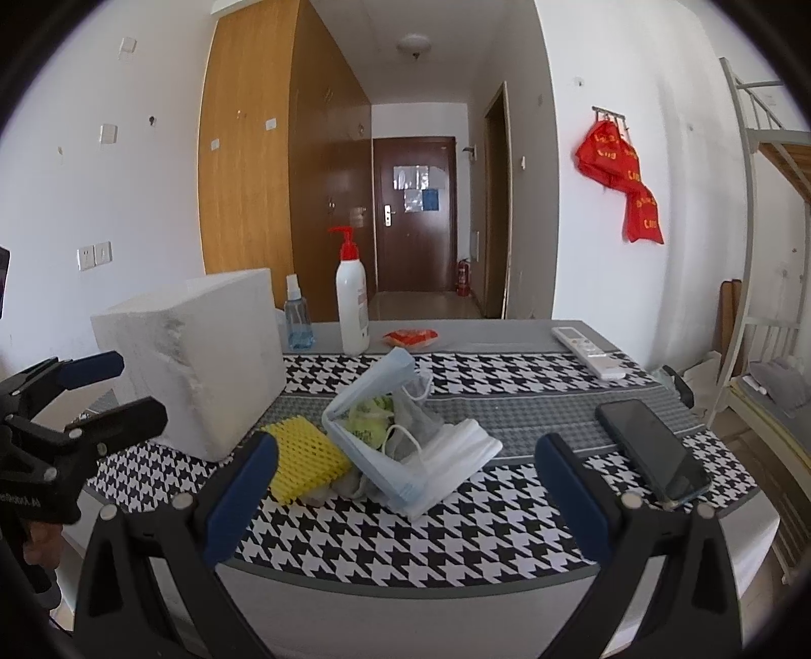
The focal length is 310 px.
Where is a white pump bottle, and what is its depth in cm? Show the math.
Position in the image: (352, 299)
Endpoints: (335, 292), (366, 289)
Size in the image = √((366 - 335)² + (292 - 289)²) = 31 px
Physical size ≈ 4.7 cm
Distance = focal length · physical size / size in the image = 310 · 4.7 / 31 = 47.0 cm
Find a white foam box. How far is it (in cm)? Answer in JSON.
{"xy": [202, 360], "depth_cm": 22.7}
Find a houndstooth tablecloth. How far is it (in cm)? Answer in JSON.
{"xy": [456, 543], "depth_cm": 18.7}
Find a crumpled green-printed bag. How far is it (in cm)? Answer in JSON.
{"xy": [372, 417], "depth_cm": 25.3}
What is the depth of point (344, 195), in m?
2.30
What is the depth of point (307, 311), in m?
0.51
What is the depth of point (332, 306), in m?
2.14
